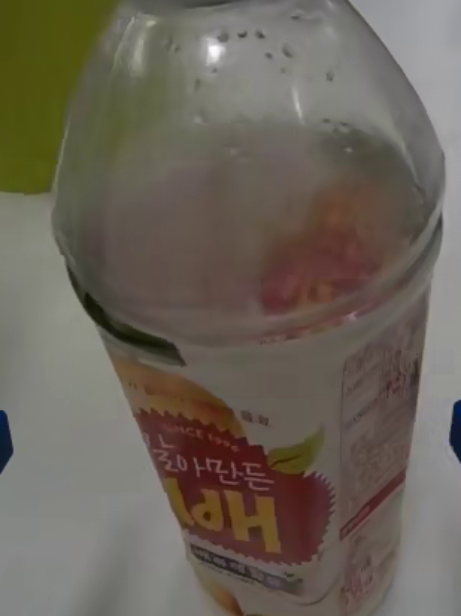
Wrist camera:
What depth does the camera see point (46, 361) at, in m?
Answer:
Roughly 0.279 m.
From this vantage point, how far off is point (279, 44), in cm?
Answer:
Roughly 7.1 cm.
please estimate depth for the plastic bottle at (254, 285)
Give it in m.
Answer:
Roughly 0.081 m.
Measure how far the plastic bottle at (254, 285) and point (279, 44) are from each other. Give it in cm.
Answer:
Roughly 3.2 cm.
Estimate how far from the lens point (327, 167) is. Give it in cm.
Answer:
Roughly 7.6 cm.
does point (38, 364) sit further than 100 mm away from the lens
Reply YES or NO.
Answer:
YES.
